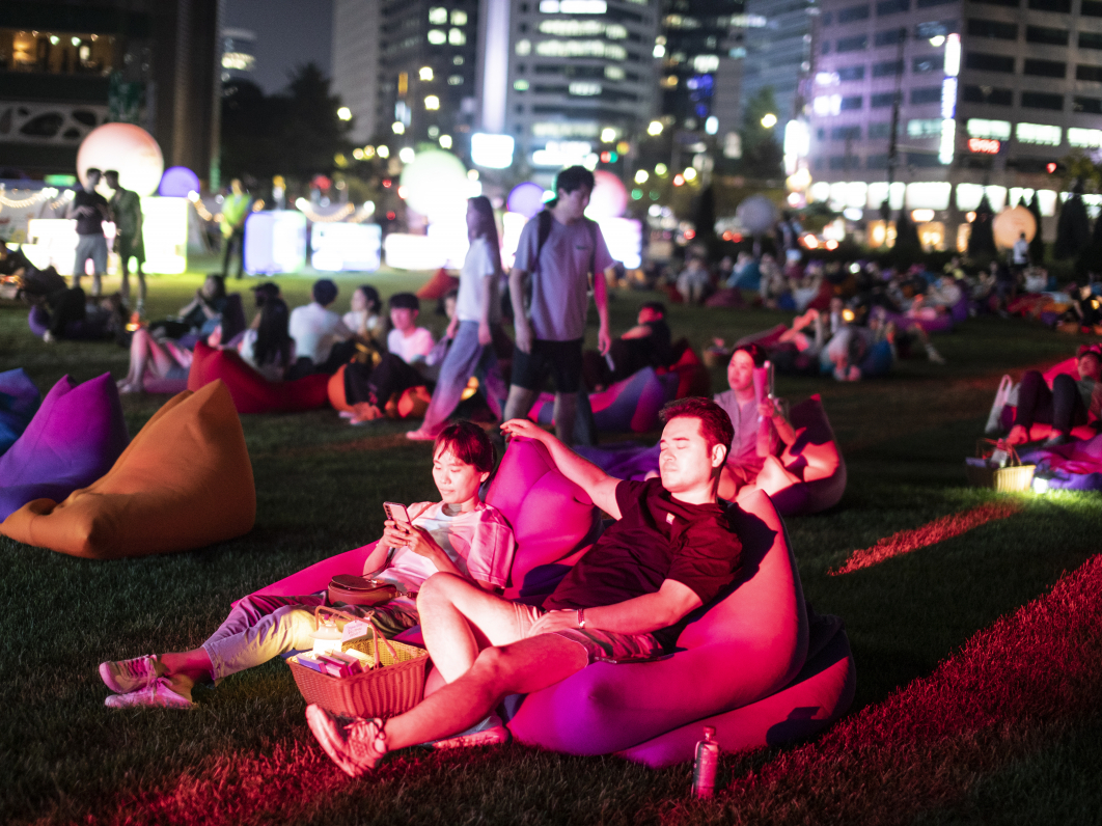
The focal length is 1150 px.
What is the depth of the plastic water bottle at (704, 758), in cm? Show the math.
Opposite edges: (710, 726), (702, 799)
Actual size ~ 21.2 cm
Apparent size = sqrt((710 - 702)**2 + (799 - 726)**2) = 73 px
Depth = focal length * actual size / apparent size = 1150 * 21.2 / 73 = 334.0 cm
